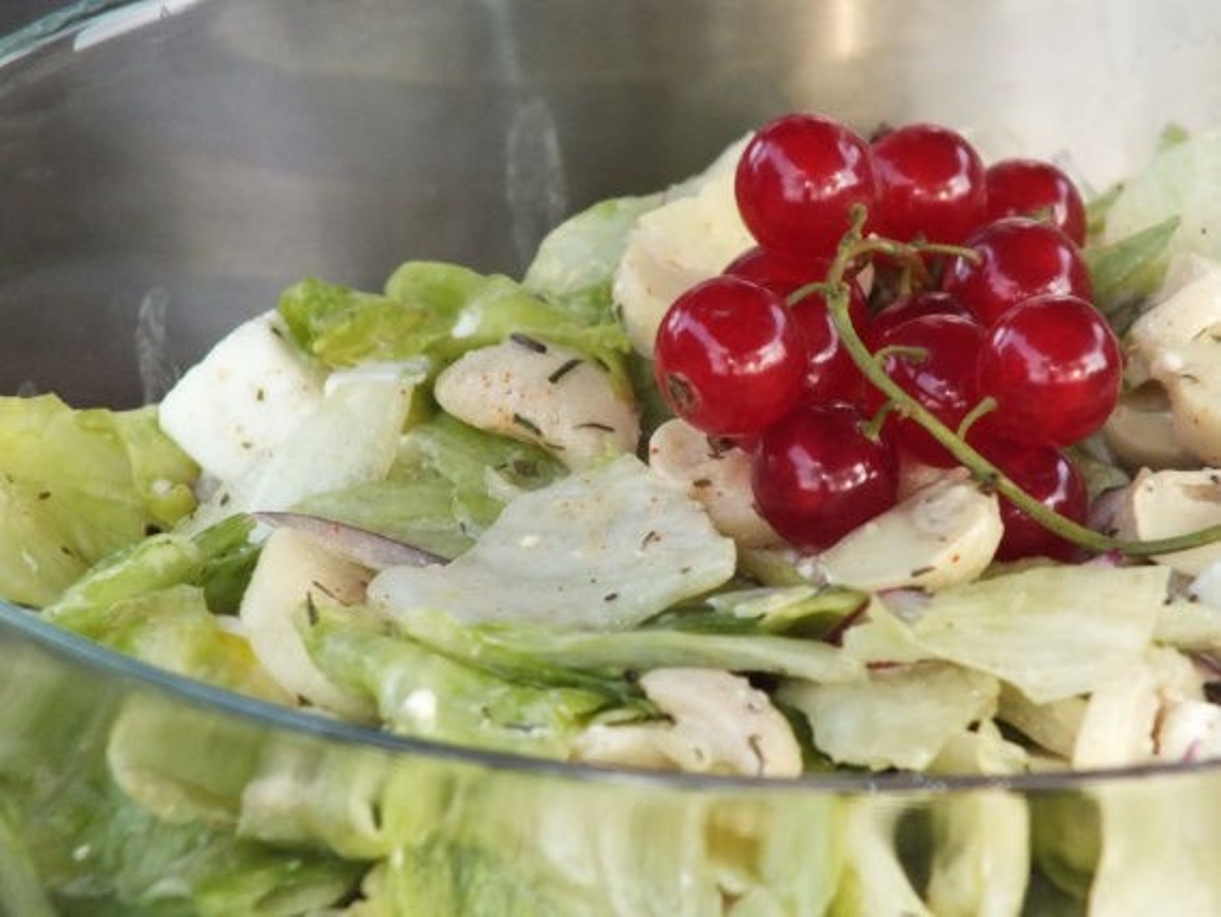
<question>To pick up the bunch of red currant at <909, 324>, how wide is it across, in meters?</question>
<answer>Roughly 0.029 m.</answer>
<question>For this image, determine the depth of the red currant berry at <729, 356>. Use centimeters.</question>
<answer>Roughly 18.8 cm.</answer>
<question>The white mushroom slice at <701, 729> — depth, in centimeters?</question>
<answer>Roughly 17.1 cm.</answer>
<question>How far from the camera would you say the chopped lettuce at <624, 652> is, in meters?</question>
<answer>Roughly 0.178 m.</answer>
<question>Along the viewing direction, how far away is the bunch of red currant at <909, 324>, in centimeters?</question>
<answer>Roughly 19.8 cm.</answer>
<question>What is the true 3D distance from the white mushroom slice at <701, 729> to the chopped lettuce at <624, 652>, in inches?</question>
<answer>Roughly 0.4 in.</answer>
